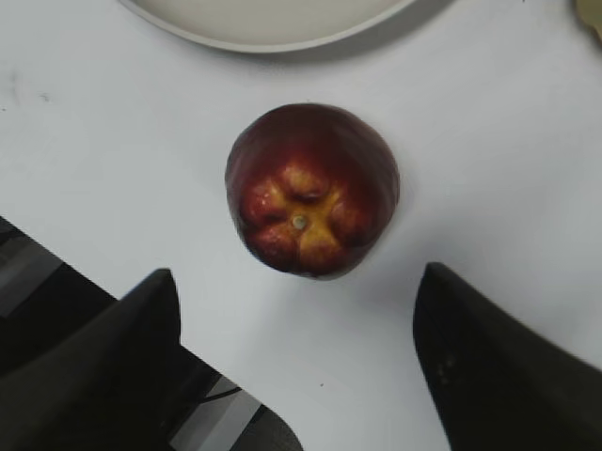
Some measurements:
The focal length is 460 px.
Prompt: For this image, determine the depth of point <530, 180>. In millimetres, please. A rough figure will do.
Response: Maybe 205 millimeters.

Prompt: For this image, determine the depth of point <235, 125>. In millimetres, please. A rough figure will do.
Response: Maybe 227 millimeters.

Prompt: For this image, determine the depth of point <473, 38>. In millimetres, please. A rough figure will do.
Response: Maybe 196 millimeters.

